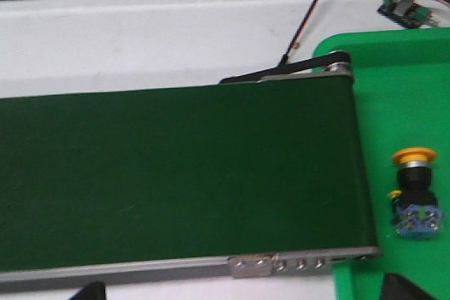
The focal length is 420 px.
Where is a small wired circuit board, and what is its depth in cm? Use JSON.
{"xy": [410, 14], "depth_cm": 46.1}
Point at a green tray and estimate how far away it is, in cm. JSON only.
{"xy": [436, 89], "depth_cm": 43.2}
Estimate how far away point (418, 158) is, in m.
0.370
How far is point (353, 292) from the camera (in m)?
0.337
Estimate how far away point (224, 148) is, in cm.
34.0
